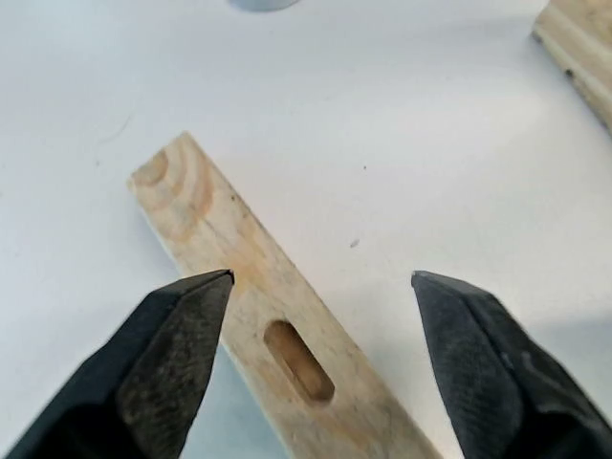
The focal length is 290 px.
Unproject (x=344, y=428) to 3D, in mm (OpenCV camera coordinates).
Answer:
(10, 58, 95)

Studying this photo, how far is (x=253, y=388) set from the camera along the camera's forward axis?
10.3 centimetres

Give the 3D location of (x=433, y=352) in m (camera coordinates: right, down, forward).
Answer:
(0.034, 0.029, 0.083)

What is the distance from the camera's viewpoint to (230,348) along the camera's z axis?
4.28 inches

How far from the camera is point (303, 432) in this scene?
0.096 m

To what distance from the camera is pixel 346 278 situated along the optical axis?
0.430 ft

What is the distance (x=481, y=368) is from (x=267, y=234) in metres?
0.090

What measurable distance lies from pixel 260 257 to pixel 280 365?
0.143ft

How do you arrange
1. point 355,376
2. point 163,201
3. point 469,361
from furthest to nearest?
point 163,201, point 355,376, point 469,361

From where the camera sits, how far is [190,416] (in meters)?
0.071

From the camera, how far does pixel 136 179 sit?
0.475 feet

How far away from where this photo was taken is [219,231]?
129 millimetres

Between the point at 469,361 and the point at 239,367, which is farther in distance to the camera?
the point at 239,367

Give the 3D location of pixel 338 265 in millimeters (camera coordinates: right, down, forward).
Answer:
(11, 7, 135)

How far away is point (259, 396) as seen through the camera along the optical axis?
0.102 m

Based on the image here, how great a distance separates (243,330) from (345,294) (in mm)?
46

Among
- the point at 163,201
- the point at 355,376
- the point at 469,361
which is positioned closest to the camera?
the point at 469,361

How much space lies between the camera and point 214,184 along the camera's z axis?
0.450 ft

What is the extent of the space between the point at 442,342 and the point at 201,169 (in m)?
0.127

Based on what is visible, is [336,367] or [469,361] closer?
[469,361]

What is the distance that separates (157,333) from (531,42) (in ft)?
0.844

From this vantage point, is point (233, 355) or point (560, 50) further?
point (560, 50)

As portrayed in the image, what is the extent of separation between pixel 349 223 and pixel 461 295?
3.10 inches
